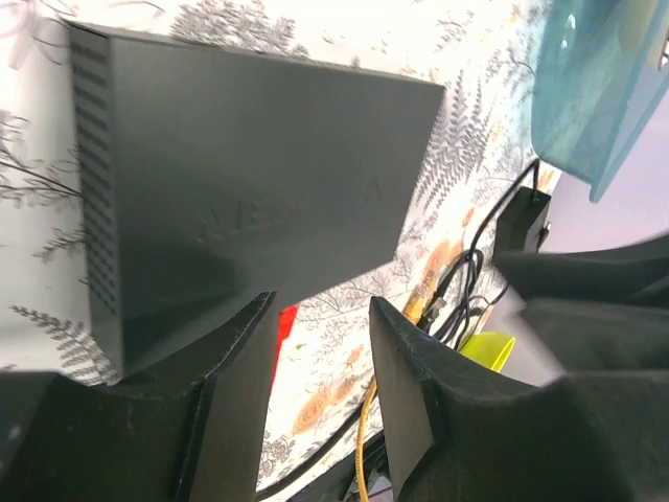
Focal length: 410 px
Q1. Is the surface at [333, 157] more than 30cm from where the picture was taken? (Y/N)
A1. N

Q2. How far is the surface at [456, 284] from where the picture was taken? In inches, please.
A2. 18.1in

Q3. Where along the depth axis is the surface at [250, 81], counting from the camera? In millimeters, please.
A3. 116mm

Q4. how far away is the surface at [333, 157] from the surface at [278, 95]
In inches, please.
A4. 1.5in

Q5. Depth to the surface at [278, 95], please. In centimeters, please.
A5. 12.6cm

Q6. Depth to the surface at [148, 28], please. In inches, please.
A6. 4.4in

